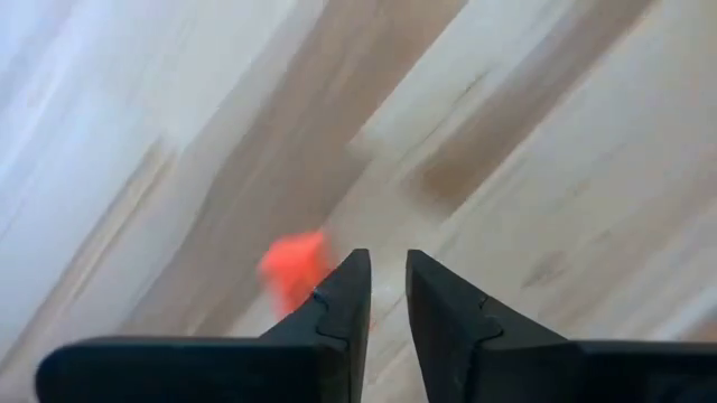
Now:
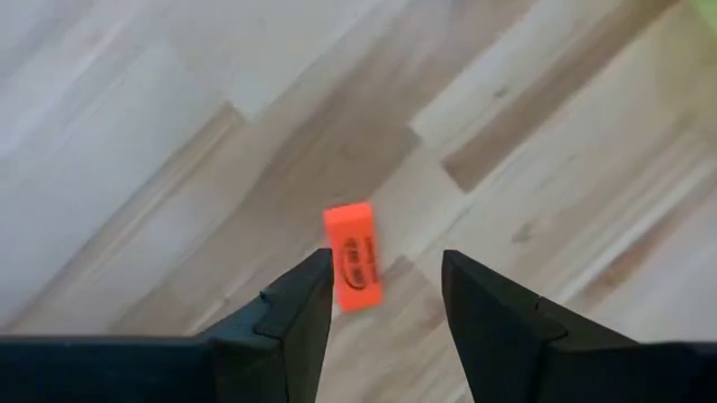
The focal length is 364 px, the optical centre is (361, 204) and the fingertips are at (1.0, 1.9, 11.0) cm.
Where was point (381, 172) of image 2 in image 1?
[334, 195]
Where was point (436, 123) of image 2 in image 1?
[398, 124]
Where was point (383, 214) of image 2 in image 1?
[343, 244]
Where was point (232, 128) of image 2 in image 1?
[165, 164]
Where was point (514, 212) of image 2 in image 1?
[523, 246]
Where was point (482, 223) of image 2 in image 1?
[476, 258]
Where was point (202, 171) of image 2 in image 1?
[138, 218]
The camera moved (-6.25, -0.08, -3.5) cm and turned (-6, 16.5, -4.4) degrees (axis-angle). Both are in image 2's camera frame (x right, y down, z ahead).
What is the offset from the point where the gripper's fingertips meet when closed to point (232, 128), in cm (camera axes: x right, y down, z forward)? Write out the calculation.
Match in image 1: (165, 164)
Lens distortion: small
With the camera's turn undone = (165, 164) rotated by (6, -16.5, 4.4) degrees = (-1, 86)
Parallax in x = -1 − 232 = -233 px
Pixels from centre = -1 − 361 = -362 px
Depth = (focal length × move right − pixels from centre × move ahead) / parallax = (364 × (-6.25) − (-362) × (-3.5)) / (-233) = (-2275 − 1267) / (-233) = -3542 / (-233) = 15.2 cm
Right of the camera = (x − centre x) × depth / focal length = (232 − 361) × 15.2 / 364 = -5.4 cm
Down from the camera = (y − centre y) × depth / focal length = (128 − 204) × 15.2 / 364 = -3.2 cm
From the fingertips = (right, down, depth) − fingertips = (-5.4, -3.2, 15.2) − (1.0, 1.9, 11.0) = (-6.4, -5.1, 4.2) cm
Between the fingers? no
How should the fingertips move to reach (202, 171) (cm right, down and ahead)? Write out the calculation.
Match in image 1: (138, 218)
Lens distortion: small
With the camera's turn undone = (138, 218) rotated by (6, -16.5, 4.4) degrees = (-44, 151)
Parallax in x = -44 − 202 = -246 px
Pixels from centre = -44 − 361 = -405 px
Depth = (focal length × move right − pixels from centre × move ahead) / parallax = (364 × (-6.25) − (-405) × (-3.5)) / (-246) = (-2275 − 1417.5) / (-246) = -3692.5 / (-246) = 15.0 cm
Right of the camera = (x − centre x) × depth / focal length = (202 − 361) × 15.0 / 364 = -6.6 cm
Down from the camera = (y − centre y) × depth / focal length = (171 − 204) × 15.0 / 364 = -1.4 cm
From the fingertips = (right, down, depth) − fingertips = (-6.6, -1.4, 15.0) − (1.0, 1.9, 11.0) = (-7.6, -3.3, 4.0) cm
Between the fingers? no
